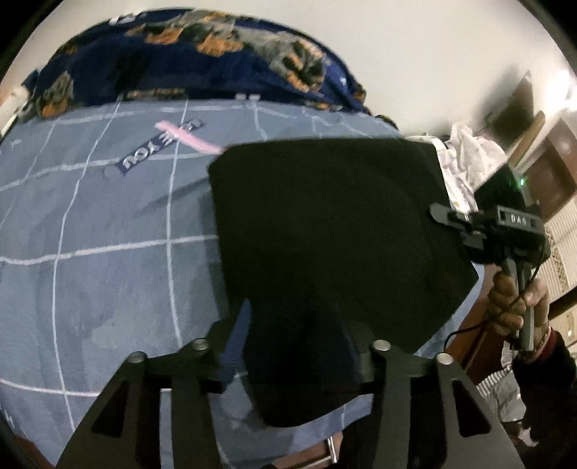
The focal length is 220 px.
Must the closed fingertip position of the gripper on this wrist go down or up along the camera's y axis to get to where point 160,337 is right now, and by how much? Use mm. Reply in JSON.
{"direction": "down", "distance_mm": 38}

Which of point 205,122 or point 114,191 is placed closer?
point 114,191

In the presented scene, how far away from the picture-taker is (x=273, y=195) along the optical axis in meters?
0.176

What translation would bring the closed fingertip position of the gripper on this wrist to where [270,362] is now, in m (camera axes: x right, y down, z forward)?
(-0.013, 0.049, 0.012)

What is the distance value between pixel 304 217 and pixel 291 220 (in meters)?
0.011

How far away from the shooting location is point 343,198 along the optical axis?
178 millimetres

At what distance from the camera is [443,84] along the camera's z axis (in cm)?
60.1

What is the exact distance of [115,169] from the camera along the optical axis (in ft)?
0.620

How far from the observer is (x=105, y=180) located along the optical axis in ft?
0.583

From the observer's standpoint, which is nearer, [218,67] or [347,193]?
[347,193]

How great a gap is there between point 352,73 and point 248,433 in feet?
2.711

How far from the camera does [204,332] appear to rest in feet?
0.523

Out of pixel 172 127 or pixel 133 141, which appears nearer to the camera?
pixel 133 141

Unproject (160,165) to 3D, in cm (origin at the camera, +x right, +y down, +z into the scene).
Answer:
(-15.1, -9.3, 21.7)

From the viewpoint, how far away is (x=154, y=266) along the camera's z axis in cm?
16.6

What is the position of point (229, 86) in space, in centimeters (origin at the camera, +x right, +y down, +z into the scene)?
(-10.6, -27.8, 30.7)

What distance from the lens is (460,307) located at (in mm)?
313

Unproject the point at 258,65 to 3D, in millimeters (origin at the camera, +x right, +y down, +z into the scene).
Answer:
(-56, -319, 298)

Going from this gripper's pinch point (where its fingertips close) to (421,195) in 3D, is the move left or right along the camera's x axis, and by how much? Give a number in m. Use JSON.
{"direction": "right", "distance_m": 0.130}

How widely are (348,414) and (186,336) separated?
16.9 cm

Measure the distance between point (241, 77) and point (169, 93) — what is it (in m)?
0.128

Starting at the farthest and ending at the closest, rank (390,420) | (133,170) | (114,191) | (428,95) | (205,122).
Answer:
(428,95) > (205,122) > (133,170) > (114,191) > (390,420)

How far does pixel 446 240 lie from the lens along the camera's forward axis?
0.178 metres

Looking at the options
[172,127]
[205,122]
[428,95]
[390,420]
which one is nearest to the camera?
[390,420]

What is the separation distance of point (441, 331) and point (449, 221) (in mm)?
192

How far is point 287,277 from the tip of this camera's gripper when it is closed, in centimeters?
3.0

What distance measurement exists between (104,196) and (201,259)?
0.135 meters
